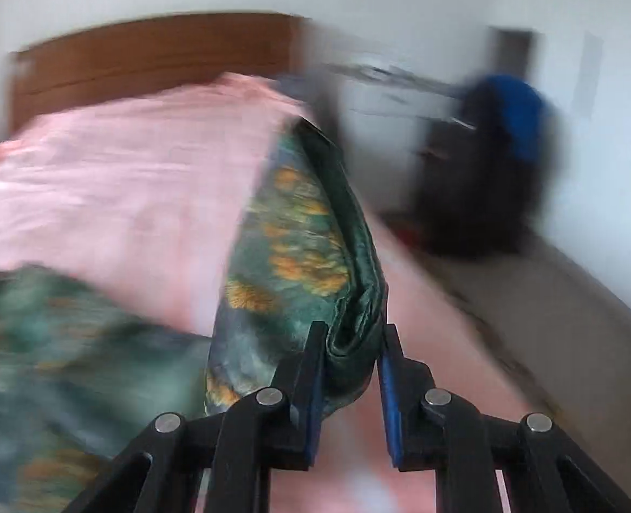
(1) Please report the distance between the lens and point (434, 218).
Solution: 1.682m
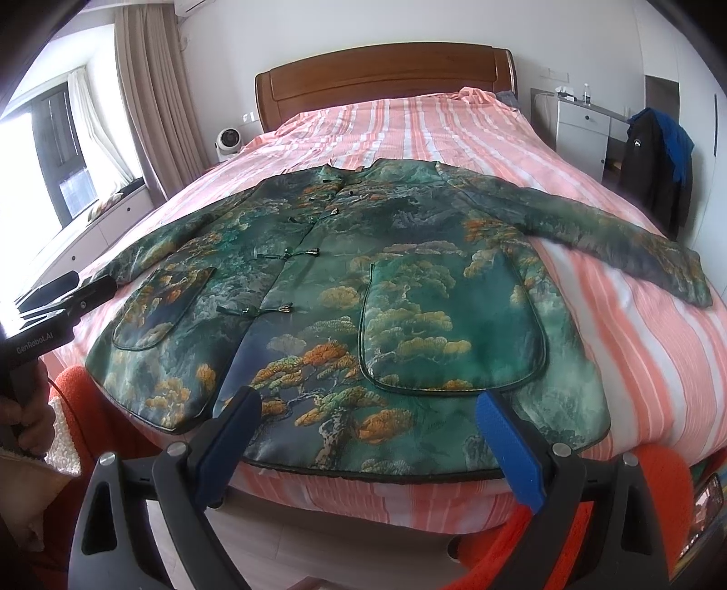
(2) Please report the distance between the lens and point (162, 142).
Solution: 1.449m
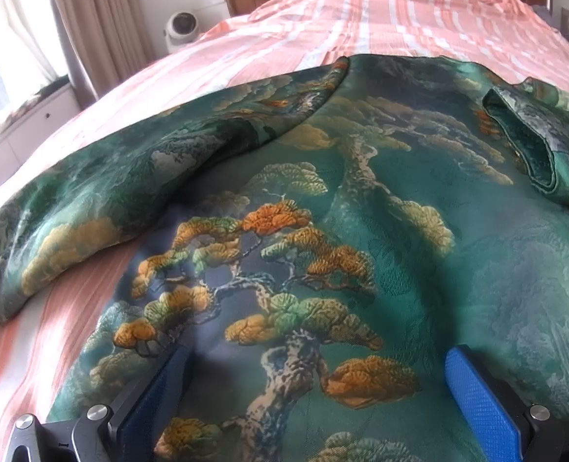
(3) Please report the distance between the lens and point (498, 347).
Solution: 0.071m
